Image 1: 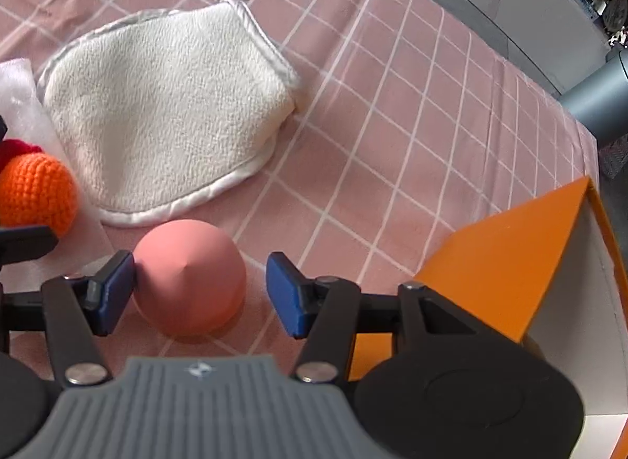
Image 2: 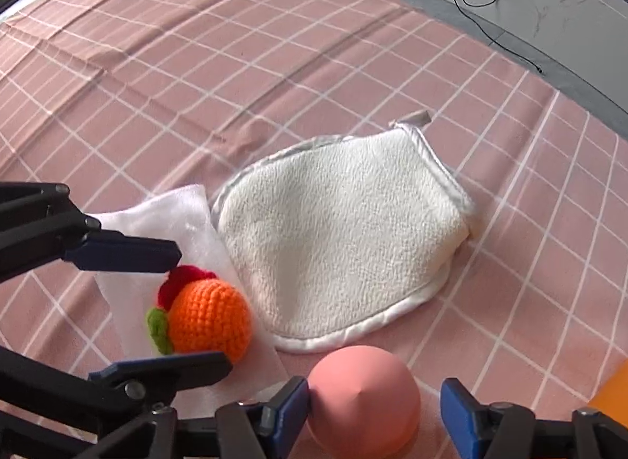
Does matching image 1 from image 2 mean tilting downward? Yes
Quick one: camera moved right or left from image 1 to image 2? Left
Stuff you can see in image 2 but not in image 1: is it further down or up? Up
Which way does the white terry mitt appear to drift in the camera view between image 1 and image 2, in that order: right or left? Right
